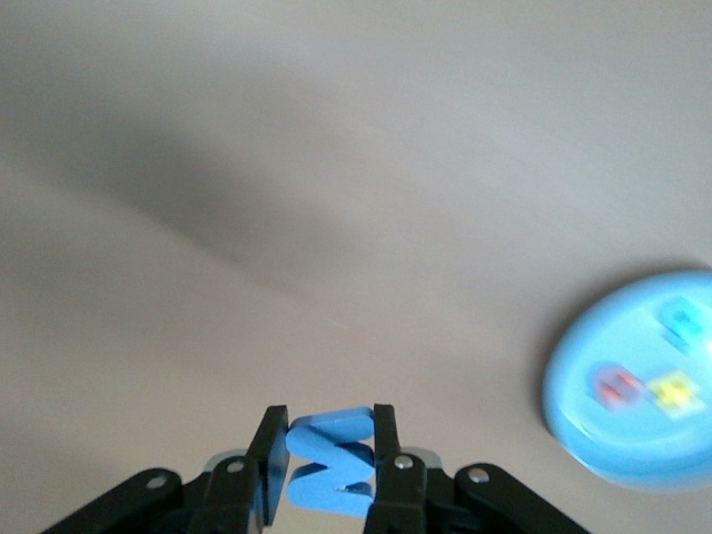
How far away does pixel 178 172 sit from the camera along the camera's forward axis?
32.7 centimetres

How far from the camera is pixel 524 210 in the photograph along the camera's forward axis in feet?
1.075

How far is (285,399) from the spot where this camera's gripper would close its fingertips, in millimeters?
245

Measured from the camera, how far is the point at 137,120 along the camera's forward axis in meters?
0.314

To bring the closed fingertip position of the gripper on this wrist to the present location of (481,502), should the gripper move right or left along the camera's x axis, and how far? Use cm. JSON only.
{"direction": "right", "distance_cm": 3.9}

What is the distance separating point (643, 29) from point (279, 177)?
269 millimetres

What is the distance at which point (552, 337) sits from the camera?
361 millimetres

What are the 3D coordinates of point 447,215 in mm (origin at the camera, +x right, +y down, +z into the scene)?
(69, -41, 331)

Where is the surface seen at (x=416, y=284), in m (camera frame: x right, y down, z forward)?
(0.047, 0.013, 0.351)

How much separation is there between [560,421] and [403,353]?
0.485 ft

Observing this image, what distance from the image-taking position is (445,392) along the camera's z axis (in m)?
0.384

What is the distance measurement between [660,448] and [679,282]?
15.9 centimetres

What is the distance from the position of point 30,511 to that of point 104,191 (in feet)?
1.220

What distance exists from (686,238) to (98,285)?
476mm

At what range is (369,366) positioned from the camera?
379 mm

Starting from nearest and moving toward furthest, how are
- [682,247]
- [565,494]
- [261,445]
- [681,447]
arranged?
[261,445], [682,247], [681,447], [565,494]

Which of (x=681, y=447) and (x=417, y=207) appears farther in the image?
(x=681, y=447)

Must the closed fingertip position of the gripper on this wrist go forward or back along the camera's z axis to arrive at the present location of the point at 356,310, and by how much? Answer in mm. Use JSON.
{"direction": "forward", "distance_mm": 197}

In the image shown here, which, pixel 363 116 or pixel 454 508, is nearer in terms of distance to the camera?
pixel 454 508

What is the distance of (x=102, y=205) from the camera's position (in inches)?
13.27

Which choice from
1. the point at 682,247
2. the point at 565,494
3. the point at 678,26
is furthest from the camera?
the point at 565,494

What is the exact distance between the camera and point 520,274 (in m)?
0.344

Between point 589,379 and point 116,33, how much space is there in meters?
0.451

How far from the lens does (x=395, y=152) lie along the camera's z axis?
317 millimetres

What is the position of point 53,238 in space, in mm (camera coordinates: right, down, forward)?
(-249, -25, 348)

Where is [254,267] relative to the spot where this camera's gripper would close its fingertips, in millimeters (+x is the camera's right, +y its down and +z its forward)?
(-74, -61, 187)

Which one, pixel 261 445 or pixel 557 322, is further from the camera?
pixel 557 322
